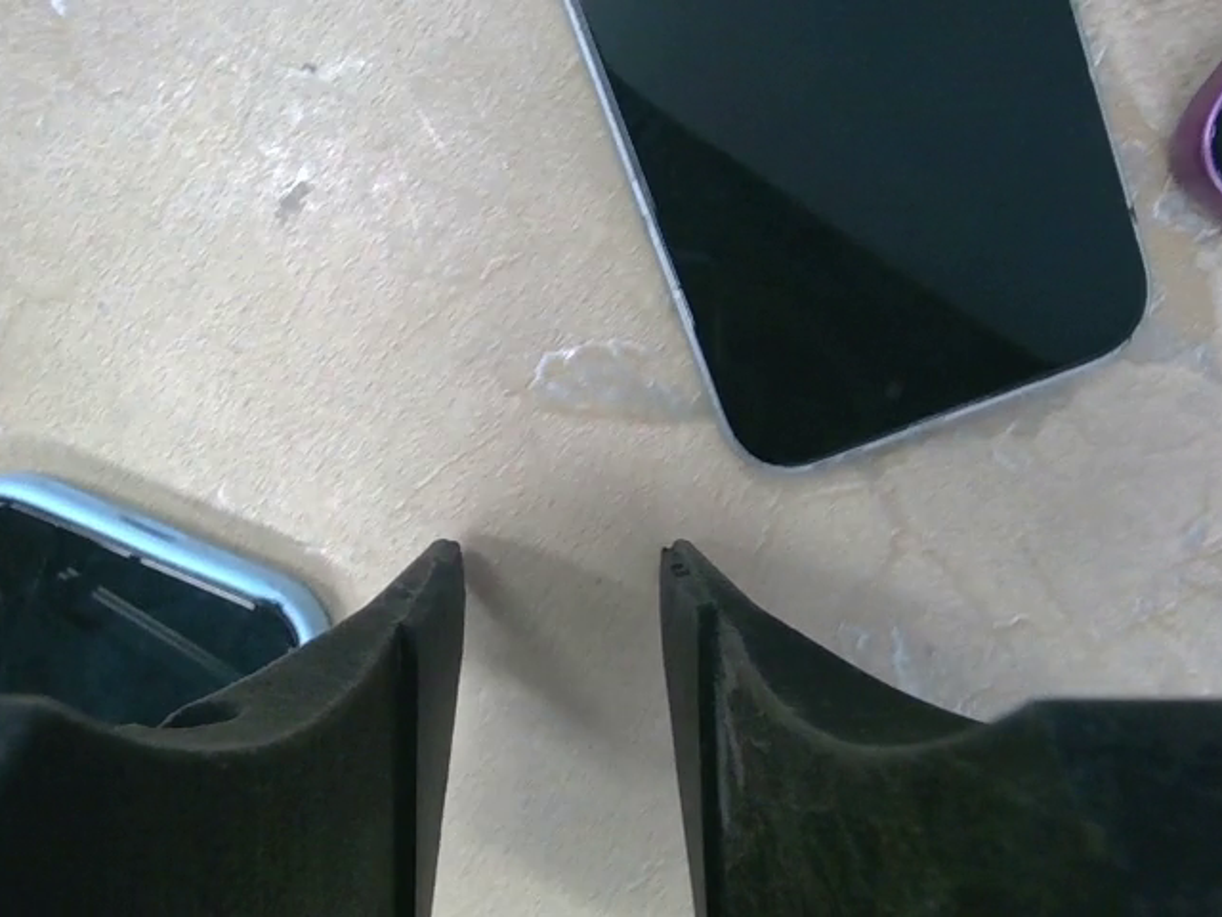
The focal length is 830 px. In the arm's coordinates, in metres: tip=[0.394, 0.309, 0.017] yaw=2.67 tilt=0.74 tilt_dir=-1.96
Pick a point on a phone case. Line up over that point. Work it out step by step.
Phone case: pixel (1194, 163)
Where the gripper would land: (564, 551)
Error right in the image ≈ 0.099 m
Error up in the image ≈ 0.065 m
Image right, in the arm's axes = (cos(yaw), sin(yaw)) = (cos(2.67), sin(2.67)) = (-0.891, 0.454)
Image up, in the arm's axes = (-sin(yaw), cos(yaw)) = (-0.454, -0.891)
Move = error right × image right + error up × image up = 0.099 × (-0.891, 0.454) + 0.065 × (-0.454, -0.891) = (-0.118, -0.013) m
Goal = tip + move = (0.394, 0.309) + (-0.118, -0.013) = (0.276, 0.296) m
Distance to move = √((-0.118)² + (-0.013)²) = 0.119 m
Lined up before the move (within 0.02 m)? 0.119 ≥ 0.02, so no
